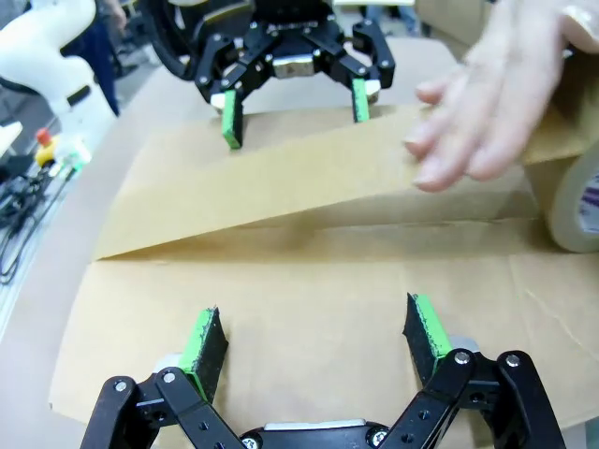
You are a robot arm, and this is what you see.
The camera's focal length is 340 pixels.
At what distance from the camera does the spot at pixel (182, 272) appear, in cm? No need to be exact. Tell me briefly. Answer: Somewhere near 18 cm.
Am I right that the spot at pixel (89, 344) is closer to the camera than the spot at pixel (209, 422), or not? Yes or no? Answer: no
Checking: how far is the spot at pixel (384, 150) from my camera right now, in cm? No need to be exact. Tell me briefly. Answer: Maybe 16 cm.
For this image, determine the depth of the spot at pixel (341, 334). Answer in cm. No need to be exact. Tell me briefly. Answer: 14 cm or so.
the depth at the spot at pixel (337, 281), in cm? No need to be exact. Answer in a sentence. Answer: I'd estimate 16 cm.
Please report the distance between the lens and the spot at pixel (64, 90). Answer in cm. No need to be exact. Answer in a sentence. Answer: That's 49 cm.
